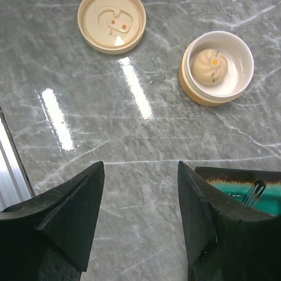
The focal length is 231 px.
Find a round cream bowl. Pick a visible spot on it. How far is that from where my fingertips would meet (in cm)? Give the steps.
Where the fingertips would meet: pixel (139, 168), depth: about 14.9 cm
Round cream bowl: pixel (190, 87), depth: about 37.0 cm
Forward = object depth - fingertip depth = 37.0 - 14.9 = 22.1 cm
Right of the fingertips: about 7.3 cm
Down from the fingertips: about -10.2 cm
Distance = sqrt(forward^2 + right^2 + down^2) = sqrt(22.1^2 + 7.3^2 + (-10.2)^2) = 25.4 cm
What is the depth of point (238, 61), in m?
0.383
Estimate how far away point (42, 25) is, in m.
0.402
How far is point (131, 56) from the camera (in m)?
0.409
